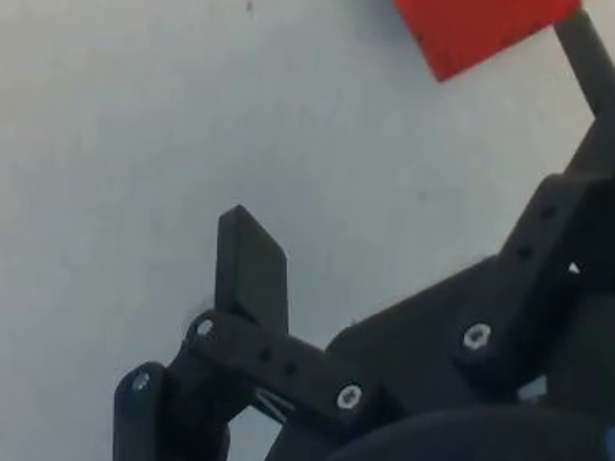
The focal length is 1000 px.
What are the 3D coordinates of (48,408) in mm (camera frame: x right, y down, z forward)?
(-125, 86, 482)

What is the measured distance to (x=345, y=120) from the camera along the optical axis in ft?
1.275

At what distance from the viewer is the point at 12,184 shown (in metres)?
0.405

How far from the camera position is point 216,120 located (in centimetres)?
38.8

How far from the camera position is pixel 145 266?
43.0 centimetres

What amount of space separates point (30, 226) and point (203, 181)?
0.250 ft

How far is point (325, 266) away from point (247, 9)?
0.120m

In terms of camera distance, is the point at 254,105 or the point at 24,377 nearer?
the point at 254,105

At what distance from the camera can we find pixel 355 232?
420 millimetres

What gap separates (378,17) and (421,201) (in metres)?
0.082

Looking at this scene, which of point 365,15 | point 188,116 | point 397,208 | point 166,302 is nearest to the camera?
point 365,15

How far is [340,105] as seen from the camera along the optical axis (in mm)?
385

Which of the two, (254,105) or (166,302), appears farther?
(166,302)

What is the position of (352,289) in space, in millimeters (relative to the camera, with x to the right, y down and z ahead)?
(20, 26, 438)

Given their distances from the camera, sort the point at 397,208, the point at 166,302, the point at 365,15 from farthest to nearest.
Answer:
the point at 166,302
the point at 397,208
the point at 365,15

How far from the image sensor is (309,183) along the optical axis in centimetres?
40.5

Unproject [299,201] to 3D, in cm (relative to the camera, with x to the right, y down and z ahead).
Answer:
(-0.3, -1.2, 41.1)

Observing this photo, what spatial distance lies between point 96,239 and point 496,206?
16.6 centimetres

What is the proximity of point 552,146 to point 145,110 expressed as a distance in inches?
6.21

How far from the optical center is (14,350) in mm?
459

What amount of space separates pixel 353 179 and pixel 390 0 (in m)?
0.075

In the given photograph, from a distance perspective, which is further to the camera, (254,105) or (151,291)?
(151,291)

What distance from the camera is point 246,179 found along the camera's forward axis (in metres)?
0.404
